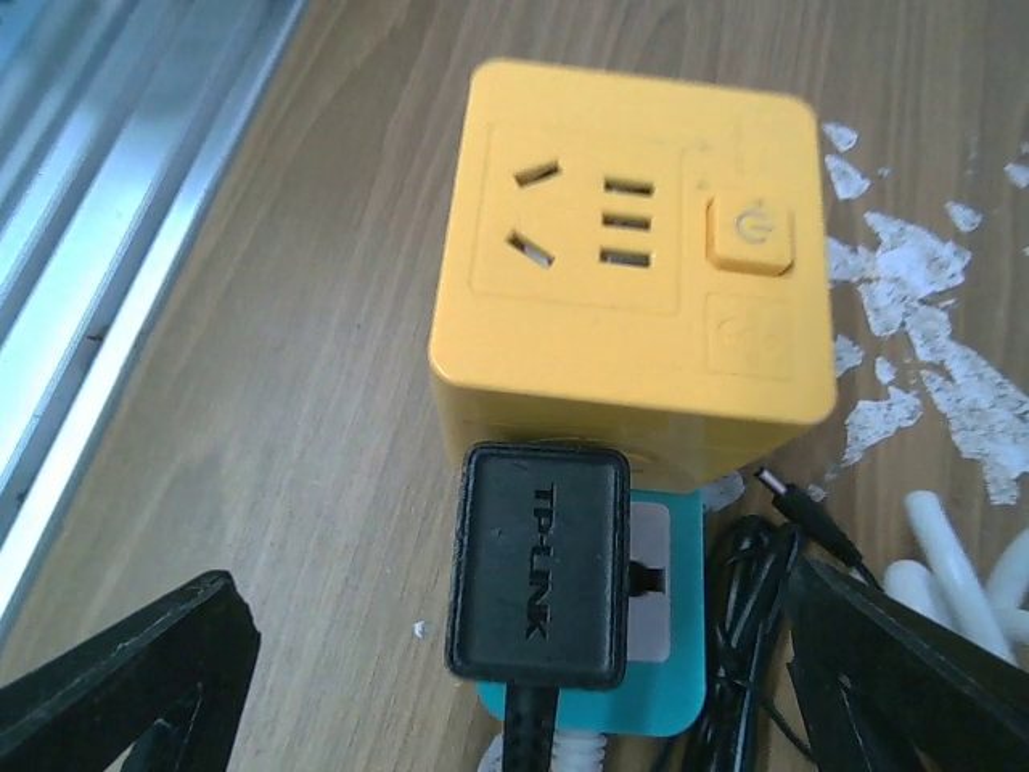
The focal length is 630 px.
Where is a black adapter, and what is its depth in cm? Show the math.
Location: (537, 620)
Edges: (450, 605), (625, 610)
Apparent size = √((625 − 450)² + (610 − 605)²) = 175 px
Real size ≈ 2.5 cm
Distance from the camera = focal length × real size ÷ apparent size = 630 × 2.5 ÷ 175 = 9.0 cm
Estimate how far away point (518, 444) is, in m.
0.098
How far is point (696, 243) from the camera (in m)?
0.095
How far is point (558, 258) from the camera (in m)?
0.093
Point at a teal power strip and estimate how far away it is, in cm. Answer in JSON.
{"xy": [660, 698], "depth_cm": 13.0}
